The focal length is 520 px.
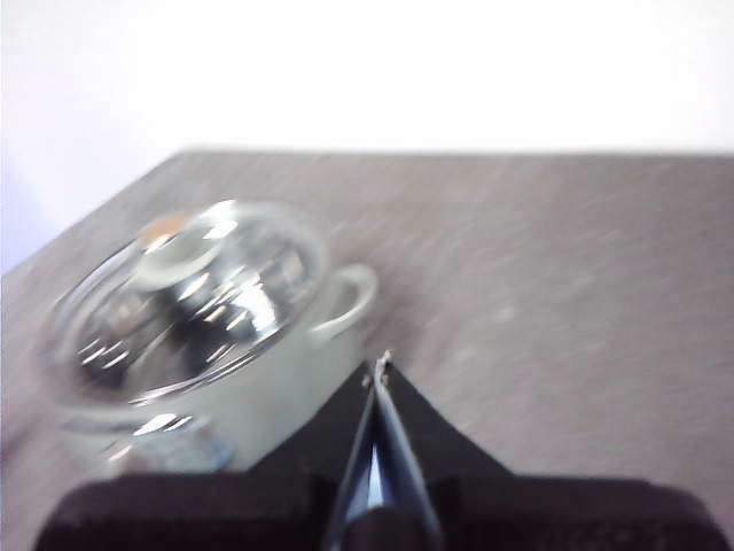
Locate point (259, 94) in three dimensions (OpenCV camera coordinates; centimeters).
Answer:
(-19.8, -30.5, 88.3)

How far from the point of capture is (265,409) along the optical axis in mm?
378

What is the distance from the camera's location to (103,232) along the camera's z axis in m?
0.844

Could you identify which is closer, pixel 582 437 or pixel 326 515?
pixel 326 515

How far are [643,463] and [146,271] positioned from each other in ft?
1.302

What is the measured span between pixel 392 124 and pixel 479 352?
1.509ft

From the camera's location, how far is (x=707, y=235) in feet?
1.792

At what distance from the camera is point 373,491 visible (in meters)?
0.396

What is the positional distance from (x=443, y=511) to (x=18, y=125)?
1.423 meters

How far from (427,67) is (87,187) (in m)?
0.883

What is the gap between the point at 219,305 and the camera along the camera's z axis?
0.523 meters

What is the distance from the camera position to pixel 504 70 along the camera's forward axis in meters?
0.697

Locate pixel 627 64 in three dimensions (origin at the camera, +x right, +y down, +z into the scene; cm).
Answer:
(30.6, -25.4, 63.2)

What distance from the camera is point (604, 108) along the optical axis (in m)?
0.677

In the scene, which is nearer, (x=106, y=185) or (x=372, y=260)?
(x=372, y=260)

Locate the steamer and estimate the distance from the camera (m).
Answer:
(195,333), 0.515 m

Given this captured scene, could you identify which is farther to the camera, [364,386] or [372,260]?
[372,260]

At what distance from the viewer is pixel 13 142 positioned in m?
1.212
